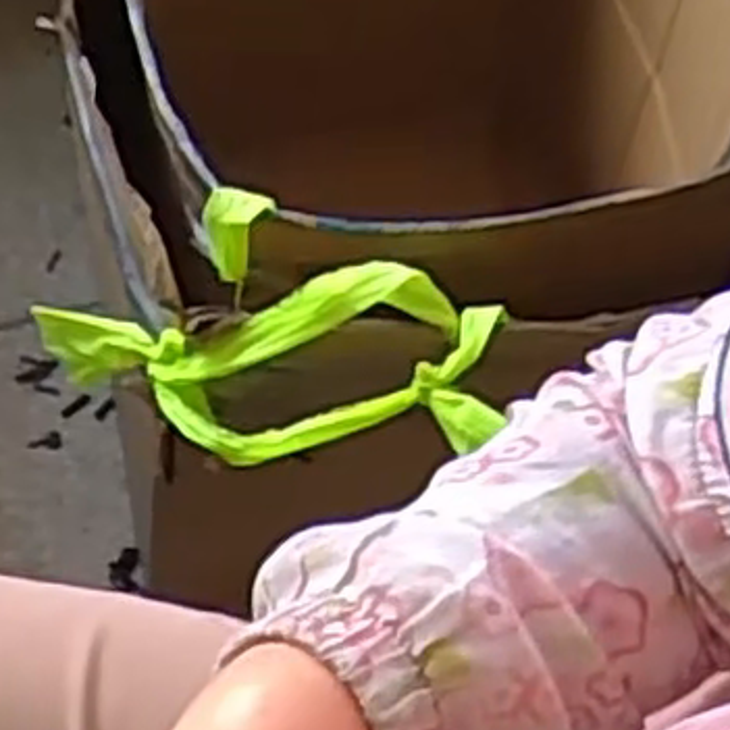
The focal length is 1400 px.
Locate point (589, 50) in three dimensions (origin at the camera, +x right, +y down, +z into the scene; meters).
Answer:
(0.224, -0.316, 1.450)

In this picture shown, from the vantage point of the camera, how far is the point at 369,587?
348 millimetres

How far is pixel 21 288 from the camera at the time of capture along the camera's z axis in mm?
1383

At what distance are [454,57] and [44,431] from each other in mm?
543

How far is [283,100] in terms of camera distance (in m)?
1.38

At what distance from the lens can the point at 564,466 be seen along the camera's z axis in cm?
39.4

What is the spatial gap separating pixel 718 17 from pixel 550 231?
28.6 cm

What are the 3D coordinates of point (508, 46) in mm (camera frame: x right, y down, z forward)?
(140, -315, 1422)

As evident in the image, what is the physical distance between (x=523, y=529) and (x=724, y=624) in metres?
0.07

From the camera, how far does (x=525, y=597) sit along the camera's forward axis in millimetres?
362

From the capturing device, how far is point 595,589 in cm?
37.9

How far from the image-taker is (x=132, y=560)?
1.23m

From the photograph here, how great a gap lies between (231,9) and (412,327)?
1.810 ft

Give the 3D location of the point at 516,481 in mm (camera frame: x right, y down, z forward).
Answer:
(41, 32, 391)

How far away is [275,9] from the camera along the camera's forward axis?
4.225 ft

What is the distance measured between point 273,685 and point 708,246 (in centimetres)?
66.9

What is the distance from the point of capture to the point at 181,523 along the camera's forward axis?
3.361ft

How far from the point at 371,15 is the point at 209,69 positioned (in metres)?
0.16
